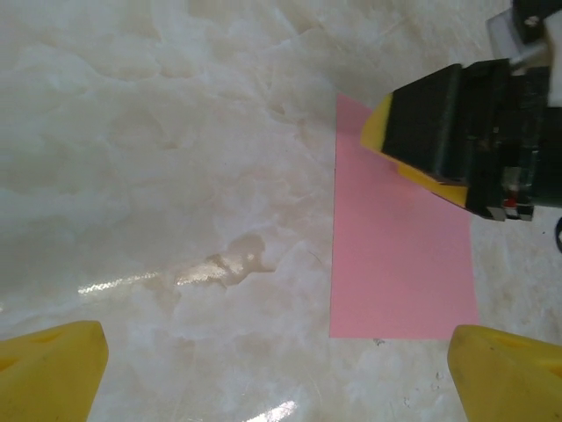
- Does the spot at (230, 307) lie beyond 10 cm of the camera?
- Yes.
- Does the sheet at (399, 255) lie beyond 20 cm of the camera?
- Yes.
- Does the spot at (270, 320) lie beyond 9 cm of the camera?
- Yes.
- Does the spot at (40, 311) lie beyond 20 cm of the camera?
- No.
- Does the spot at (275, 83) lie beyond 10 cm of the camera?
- Yes.
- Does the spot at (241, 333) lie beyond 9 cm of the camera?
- Yes.
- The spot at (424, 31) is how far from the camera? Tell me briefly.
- The distance between the lens and the spot at (424, 31) is 38 cm.
